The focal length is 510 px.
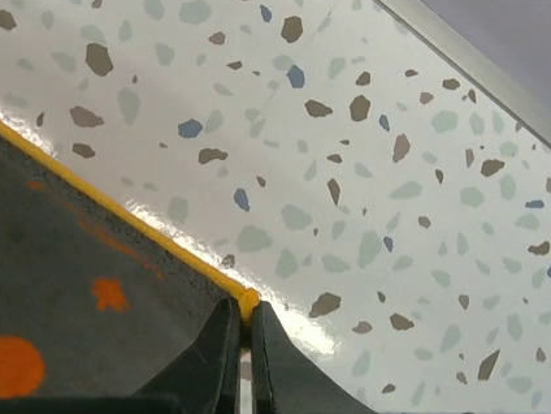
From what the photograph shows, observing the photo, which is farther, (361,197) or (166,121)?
(361,197)

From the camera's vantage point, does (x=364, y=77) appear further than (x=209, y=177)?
Yes

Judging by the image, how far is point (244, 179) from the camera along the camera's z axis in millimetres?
343

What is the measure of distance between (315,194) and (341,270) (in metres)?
0.055

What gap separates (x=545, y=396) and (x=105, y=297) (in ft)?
1.096

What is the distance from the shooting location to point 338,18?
368 mm

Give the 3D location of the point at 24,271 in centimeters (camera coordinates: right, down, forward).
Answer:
(-15.1, 3.8, 29.7)

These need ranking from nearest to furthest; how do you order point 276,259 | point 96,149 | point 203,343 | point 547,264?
point 203,343 < point 96,149 < point 276,259 < point 547,264

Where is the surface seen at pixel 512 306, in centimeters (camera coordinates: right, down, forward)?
(17.8, 7.5, 38.7)

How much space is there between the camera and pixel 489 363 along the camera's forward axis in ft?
1.241

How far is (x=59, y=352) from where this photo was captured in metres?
0.300

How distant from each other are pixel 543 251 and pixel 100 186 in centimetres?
32.8

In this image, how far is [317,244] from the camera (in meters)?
0.352

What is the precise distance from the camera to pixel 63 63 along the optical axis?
1.049ft

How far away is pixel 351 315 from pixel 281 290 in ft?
0.176

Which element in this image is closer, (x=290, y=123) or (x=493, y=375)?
(x=290, y=123)

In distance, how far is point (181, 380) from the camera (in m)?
0.084

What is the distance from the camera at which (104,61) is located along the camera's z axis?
0.326m

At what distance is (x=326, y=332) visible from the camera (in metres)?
0.349

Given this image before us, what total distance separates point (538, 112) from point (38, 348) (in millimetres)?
395

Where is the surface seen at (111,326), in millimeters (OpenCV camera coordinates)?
(-101, 73, 304)

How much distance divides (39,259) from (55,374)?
71mm

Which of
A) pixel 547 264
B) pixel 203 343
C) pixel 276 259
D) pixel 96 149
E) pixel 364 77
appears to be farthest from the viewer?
pixel 547 264
